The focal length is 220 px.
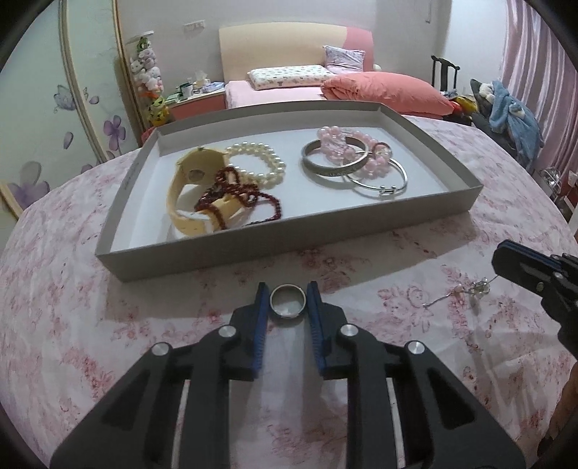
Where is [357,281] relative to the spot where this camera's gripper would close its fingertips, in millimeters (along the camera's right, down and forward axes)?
(44, -6, 3)

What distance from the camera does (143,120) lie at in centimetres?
153.4

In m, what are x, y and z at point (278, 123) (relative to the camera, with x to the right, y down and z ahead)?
(-0.013, -0.146, 0.264)

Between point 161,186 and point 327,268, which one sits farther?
point 161,186

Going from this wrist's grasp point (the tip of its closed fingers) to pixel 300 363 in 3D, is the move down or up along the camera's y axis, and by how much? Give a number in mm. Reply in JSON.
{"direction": "down", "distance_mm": 33}

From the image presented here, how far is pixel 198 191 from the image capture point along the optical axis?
7.37 inches

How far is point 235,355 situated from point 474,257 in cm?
19.3

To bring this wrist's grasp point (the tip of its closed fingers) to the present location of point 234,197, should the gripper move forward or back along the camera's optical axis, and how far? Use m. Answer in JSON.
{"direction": "forward", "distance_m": 0.024}

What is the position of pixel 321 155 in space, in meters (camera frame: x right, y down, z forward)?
(0.035, -0.084, 0.222)

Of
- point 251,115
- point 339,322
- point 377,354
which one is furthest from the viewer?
point 251,115

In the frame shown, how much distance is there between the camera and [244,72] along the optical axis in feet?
5.03

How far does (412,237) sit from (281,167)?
0.13 m

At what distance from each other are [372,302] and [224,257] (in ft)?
0.31

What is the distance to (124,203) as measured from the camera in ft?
0.50

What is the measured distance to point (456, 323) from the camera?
108 mm

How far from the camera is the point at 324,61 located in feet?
5.18

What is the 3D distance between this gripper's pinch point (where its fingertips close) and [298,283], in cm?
0.9

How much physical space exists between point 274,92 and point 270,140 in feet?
4.49

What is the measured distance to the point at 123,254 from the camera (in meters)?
0.11

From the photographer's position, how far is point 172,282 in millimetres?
134

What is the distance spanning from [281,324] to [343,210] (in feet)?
0.24

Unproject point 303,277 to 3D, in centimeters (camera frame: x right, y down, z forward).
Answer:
(0.9, 2.6, 13.7)

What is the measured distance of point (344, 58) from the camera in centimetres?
151.1

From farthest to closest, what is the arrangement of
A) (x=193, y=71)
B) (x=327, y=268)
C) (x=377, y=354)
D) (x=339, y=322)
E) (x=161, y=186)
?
1. (x=193, y=71)
2. (x=161, y=186)
3. (x=327, y=268)
4. (x=339, y=322)
5. (x=377, y=354)

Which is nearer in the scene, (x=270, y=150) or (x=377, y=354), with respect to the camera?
(x=377, y=354)

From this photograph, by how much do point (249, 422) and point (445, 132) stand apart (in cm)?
48.2

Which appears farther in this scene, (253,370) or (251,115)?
(251,115)
